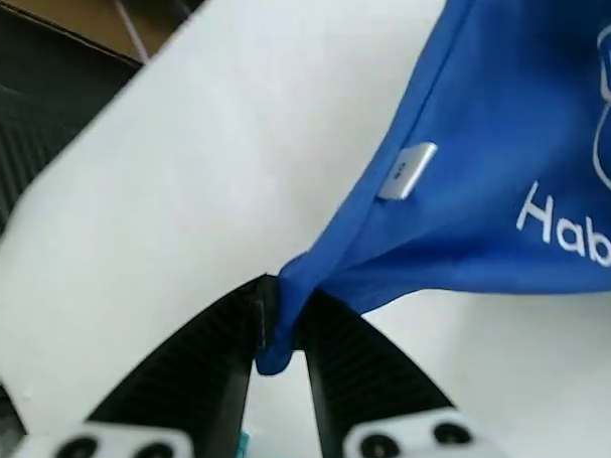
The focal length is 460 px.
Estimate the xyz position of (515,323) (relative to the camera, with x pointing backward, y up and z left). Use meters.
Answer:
(-0.296, -0.060, -0.133)

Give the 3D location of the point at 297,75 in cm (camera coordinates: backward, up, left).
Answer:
(-37.2, 12.5, 0.7)

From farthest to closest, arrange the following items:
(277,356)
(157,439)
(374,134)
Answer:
(374,134), (277,356), (157,439)

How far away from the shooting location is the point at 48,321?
466 millimetres

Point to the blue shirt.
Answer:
[488, 184]

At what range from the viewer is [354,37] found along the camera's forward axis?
1.151 feet

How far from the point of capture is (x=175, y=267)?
0.411 meters

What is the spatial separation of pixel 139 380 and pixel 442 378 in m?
0.265

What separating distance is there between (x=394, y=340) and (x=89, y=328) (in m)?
0.297

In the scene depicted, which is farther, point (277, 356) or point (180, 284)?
point (180, 284)

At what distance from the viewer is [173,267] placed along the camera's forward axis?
41.2cm

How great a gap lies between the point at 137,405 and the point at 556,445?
0.939 ft

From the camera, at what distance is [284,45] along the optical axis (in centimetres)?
37.5

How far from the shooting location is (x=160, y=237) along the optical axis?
1.375 feet

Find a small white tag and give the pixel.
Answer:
[408, 170]

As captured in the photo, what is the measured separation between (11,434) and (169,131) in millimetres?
356

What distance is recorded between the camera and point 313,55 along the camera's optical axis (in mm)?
366

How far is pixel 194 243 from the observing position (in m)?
0.404

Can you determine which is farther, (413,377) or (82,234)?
(82,234)
